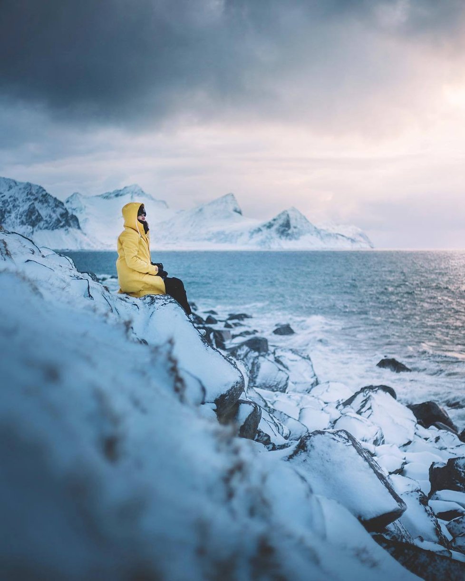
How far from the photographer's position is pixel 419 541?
322 cm

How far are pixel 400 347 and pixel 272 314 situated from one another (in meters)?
10.6

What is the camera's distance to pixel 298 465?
2834mm

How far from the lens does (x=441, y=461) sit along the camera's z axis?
5.79m

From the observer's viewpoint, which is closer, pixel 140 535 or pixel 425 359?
pixel 140 535

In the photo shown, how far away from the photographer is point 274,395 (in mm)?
8016

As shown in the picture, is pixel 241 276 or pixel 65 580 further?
pixel 241 276

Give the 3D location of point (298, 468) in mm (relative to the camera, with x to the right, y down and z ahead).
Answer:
(567, 1532, 2680)

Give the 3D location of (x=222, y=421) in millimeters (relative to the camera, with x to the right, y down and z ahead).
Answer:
(-95, 1228, 2908)

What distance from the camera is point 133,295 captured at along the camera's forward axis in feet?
18.3

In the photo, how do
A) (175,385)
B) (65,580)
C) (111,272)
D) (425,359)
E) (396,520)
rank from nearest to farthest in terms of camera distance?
(65,580) → (175,385) → (396,520) → (425,359) → (111,272)

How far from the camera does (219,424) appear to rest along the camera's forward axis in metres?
1.75

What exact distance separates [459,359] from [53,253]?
17.0 m

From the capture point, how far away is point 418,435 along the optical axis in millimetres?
7520

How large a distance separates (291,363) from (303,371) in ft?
1.62

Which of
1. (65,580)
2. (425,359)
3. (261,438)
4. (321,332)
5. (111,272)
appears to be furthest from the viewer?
(111,272)

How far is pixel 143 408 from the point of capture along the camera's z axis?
1.48m

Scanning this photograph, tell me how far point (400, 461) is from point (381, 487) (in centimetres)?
393

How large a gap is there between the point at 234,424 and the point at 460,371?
1505cm

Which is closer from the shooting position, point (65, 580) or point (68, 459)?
point (65, 580)

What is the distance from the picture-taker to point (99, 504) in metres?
1.12

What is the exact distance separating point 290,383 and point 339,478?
7.49 m

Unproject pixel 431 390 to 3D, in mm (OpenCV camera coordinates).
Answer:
(7308, 3658, 11438)
